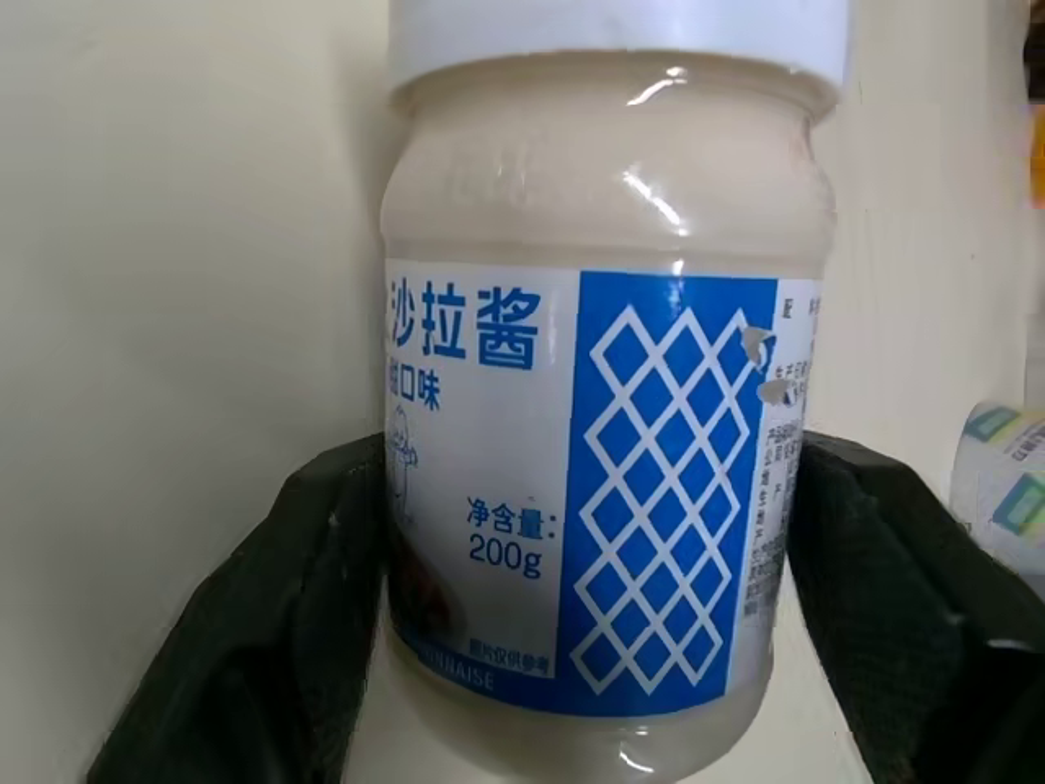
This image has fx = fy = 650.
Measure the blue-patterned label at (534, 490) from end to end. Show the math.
True size ≈ 4.8 cm
Edge pixels: (391, 483), (789, 503)
Size in the image = √((789 - 391)² + (503 - 483)²) = 399 px
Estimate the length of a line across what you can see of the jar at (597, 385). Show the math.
True size ≈ 4.8 cm
Edge pixels: (386, 376), (804, 395)
Size in the image = √((804 - 386)² + (395 - 376)²) = 418 px
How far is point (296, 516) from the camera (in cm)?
7.0
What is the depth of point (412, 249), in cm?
7.0
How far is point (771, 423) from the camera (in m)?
0.070
